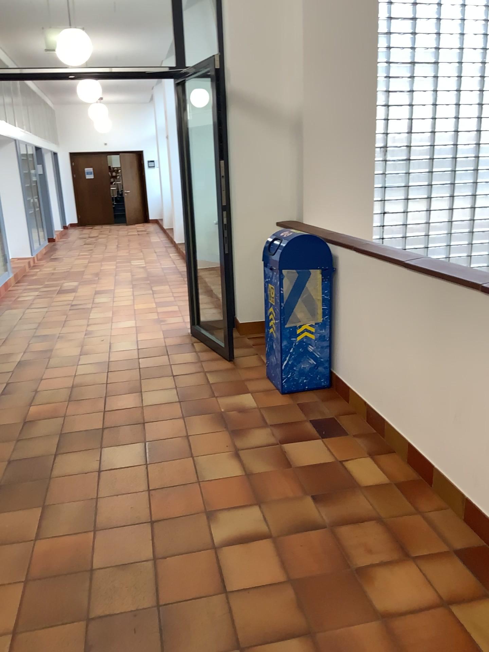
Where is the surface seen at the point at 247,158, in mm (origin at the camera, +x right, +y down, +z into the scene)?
(32, -1408, 4734)

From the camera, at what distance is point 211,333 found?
4.93 meters

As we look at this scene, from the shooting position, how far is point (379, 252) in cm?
298

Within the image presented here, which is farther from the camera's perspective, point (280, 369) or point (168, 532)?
point (280, 369)

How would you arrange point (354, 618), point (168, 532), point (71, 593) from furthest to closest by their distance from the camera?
point (168, 532) → point (71, 593) → point (354, 618)

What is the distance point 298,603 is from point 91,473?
134 centimetres

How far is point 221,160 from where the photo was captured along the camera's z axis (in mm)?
3996

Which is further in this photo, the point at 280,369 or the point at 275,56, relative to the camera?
the point at 275,56

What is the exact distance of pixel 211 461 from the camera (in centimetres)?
291

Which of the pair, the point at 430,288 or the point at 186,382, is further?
the point at 186,382

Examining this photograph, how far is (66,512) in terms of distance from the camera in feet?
8.23

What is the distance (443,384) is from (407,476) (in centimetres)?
55

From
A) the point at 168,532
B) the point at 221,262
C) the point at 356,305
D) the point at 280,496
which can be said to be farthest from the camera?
the point at 221,262

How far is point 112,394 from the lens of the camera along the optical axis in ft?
12.6

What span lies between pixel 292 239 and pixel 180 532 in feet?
6.49

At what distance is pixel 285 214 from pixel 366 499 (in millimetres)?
3061

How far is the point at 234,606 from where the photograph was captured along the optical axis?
194 cm

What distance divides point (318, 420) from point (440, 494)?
96 centimetres

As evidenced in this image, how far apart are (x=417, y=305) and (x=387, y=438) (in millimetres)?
842

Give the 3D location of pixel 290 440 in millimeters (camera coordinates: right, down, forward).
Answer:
(268, 696, 3090)

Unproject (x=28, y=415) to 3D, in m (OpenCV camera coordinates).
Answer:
(-1.42, 0.64, 3.57)

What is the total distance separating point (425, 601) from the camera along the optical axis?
75.7 inches

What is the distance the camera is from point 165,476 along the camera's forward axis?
2.78 m
